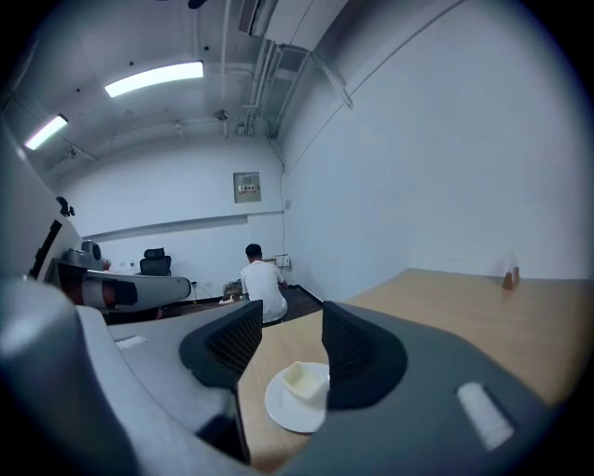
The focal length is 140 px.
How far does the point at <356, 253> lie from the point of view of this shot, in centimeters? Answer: 108.0 cm
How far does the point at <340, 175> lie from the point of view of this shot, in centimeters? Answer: 110.2 cm
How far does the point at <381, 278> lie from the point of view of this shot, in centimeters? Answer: 88.0 cm
